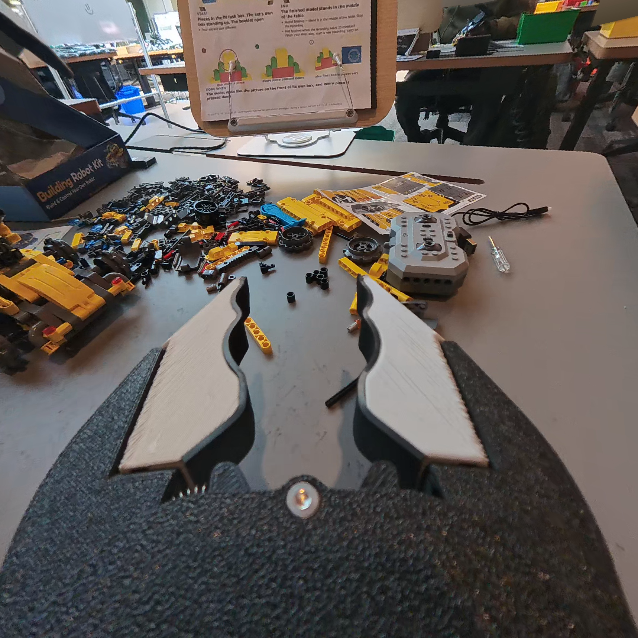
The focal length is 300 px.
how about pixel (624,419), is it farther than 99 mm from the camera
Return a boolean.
True
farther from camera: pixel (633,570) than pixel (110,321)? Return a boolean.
False
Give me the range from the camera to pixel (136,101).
3771 mm.
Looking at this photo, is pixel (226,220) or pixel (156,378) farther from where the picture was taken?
Pixel (226,220).
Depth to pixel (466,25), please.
1548 mm.
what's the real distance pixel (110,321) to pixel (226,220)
198 mm.
